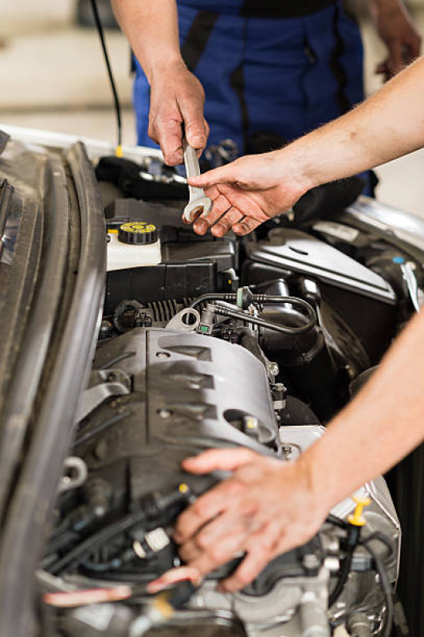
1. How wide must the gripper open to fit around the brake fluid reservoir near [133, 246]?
about 0.08m
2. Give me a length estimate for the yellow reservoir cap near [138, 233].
about 0.06m
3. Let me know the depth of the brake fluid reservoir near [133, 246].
about 1.73m
